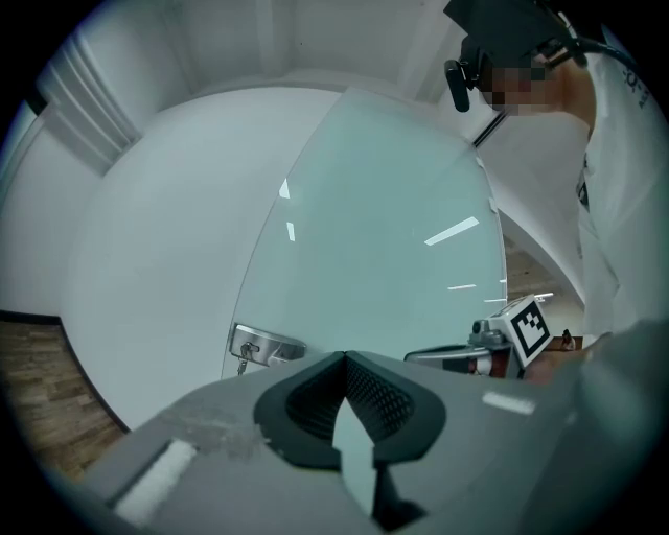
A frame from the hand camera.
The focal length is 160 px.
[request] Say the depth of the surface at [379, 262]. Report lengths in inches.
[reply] Approximately 16.4 inches.
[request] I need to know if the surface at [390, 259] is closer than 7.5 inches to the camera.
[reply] No.
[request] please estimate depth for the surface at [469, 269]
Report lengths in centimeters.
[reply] Approximately 46.9 centimeters.
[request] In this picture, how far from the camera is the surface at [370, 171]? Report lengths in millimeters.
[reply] Approximately 473 millimeters.
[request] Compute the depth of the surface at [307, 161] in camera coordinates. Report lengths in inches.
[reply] Approximately 17.6 inches.
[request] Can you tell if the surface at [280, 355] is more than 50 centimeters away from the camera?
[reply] No.
